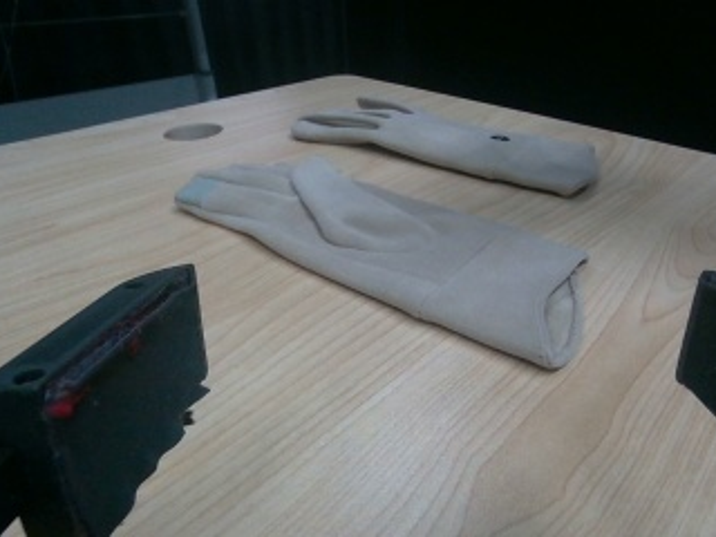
Operator: Depth of the point at column 383, row 415 from the viewer?
Robot: 166mm
Operator: Camera distance of the point at column 63, row 117?
Robot: 909mm
Operator: Is the distance from the camera to the point at column 249, row 119 smaller than the distance from the camera to the point at column 1, row 182? Reply YES or NO.
Robot: NO
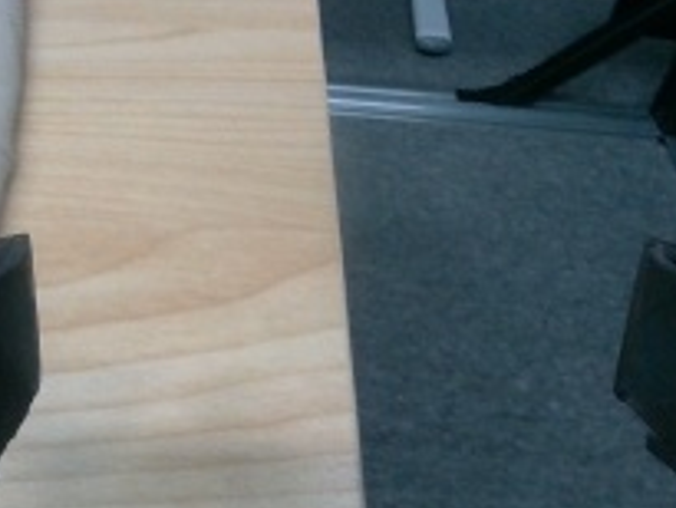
Operator: Depth of the point at column 460, row 64 from the viewer?
Robot: 1398mm
Operator: Camera distance of the point at column 140, row 252?
Robot: 163mm
Operator: Is the distance from the camera to the point at column 364, row 153 smaller than the distance from the camera to the point at column 239, row 166? Reply YES or NO.
Robot: NO
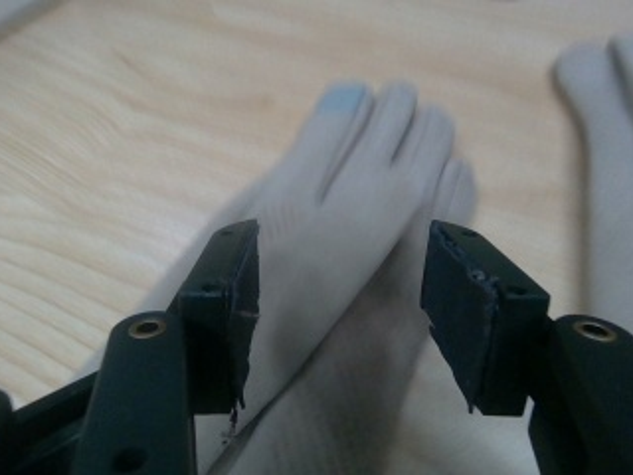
Operator: Depth of the point at column 467, row 218 from the viewer?
Robot: 154mm
Operator: Camera distance of the point at column 541, row 224?
Robot: 158mm
Operator: Is the distance from the camera to the point at column 186, row 54 smaller than the distance from the camera to the point at column 329, row 151? Reply YES or NO.
Robot: NO
